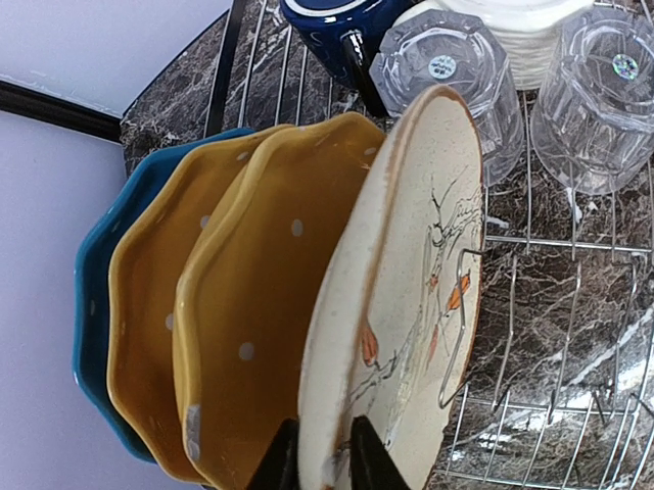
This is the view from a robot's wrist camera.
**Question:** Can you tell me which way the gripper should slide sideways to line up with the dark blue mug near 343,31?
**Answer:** right

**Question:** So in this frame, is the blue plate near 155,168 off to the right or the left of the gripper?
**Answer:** left

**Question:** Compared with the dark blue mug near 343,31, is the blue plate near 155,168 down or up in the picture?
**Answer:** down

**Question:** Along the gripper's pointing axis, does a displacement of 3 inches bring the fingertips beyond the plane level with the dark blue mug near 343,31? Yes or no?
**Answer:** no

